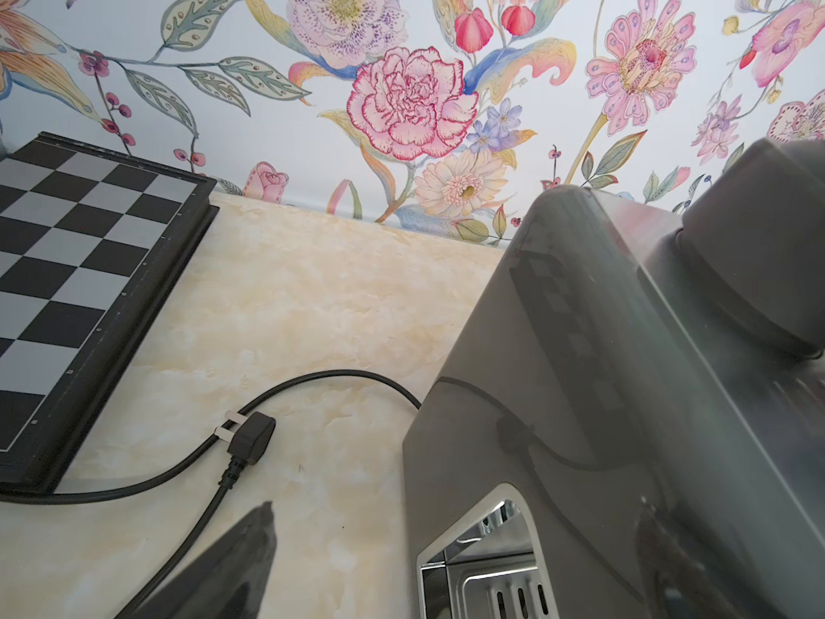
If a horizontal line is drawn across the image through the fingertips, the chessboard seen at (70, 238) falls above it.
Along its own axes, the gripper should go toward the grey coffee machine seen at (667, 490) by 2.1 in right and 0.5 in up.
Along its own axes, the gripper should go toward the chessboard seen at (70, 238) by 12.9 in left and 0.2 in up.
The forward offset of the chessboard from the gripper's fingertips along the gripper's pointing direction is 9.6 in.
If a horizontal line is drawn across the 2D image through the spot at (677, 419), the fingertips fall below it.
